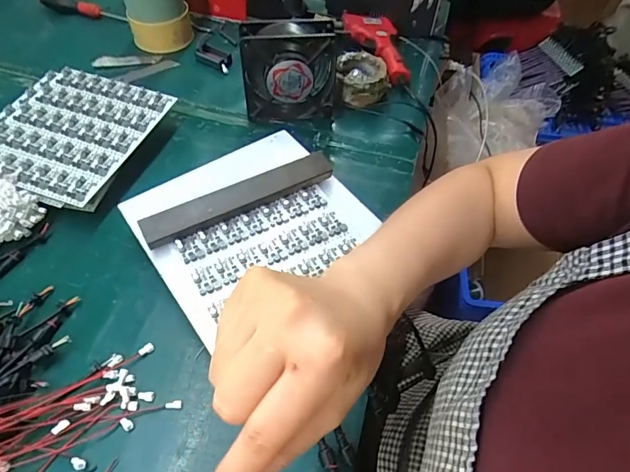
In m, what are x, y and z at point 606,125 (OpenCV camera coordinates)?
(0.763, -0.289, 1.111)

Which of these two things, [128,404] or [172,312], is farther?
[172,312]

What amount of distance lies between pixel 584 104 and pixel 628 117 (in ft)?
0.492

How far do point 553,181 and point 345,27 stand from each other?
50.1 centimetres

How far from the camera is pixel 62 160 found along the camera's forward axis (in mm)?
484

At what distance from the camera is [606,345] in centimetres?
20.6

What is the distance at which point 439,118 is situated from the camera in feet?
2.816

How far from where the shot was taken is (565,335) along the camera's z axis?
0.724ft

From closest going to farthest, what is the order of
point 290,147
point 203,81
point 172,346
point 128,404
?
point 128,404 < point 172,346 < point 290,147 < point 203,81

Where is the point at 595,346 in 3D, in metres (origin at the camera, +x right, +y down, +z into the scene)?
(0.142, 0.057, 0.208)

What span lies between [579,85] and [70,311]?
121.5 cm

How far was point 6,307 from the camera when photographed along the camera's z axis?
0.399m

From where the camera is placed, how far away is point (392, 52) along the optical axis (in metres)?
0.658

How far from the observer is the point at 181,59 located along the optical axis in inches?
26.21

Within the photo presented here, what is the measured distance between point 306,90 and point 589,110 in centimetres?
91.3

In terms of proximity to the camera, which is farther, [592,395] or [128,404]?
[128,404]

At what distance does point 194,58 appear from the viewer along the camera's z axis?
0.662 metres

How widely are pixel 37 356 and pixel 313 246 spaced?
0.271 metres

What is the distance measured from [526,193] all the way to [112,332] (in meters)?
0.386

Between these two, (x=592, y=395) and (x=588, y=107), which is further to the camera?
(x=588, y=107)

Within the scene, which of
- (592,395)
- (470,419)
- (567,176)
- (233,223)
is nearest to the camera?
(592,395)

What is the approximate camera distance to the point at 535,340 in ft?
0.748

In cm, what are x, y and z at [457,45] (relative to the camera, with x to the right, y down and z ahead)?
(44.8, -59.7, 134.0)
